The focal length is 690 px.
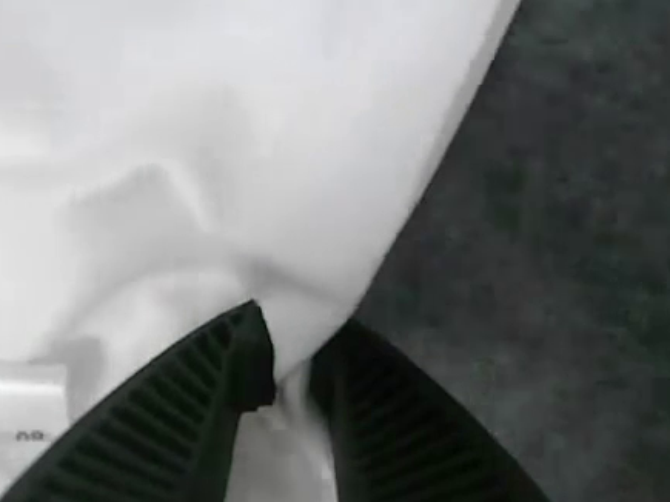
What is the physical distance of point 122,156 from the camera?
11.2cm

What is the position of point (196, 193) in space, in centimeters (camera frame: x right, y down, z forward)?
(-2.3, -1.0, 11.5)

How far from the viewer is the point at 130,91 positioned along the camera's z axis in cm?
11.0

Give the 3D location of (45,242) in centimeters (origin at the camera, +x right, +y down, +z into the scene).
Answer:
(-4.8, -0.1, 11.6)

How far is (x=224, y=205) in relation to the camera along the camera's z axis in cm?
11.5

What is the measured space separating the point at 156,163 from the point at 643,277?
0.089m

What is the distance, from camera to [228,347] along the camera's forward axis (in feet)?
0.373

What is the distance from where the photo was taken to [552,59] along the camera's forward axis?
0.113m

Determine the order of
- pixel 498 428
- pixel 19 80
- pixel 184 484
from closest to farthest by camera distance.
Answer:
1. pixel 184 484
2. pixel 19 80
3. pixel 498 428

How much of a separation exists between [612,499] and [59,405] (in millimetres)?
109

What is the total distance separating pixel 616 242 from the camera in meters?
0.125

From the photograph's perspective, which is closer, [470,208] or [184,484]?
[184,484]

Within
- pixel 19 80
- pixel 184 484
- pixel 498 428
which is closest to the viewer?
pixel 184 484

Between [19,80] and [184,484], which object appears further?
[19,80]

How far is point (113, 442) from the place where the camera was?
0.305 feet

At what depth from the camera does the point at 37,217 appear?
0.115 m

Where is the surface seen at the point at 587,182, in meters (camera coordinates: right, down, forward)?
(0.044, -0.012, 0.121)

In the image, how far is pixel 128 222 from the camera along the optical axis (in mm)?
116

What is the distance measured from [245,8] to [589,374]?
0.302 ft

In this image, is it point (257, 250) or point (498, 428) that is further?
point (498, 428)

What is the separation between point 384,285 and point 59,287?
56 mm

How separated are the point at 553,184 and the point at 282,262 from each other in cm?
4.9

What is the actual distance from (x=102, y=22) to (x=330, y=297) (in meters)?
0.058
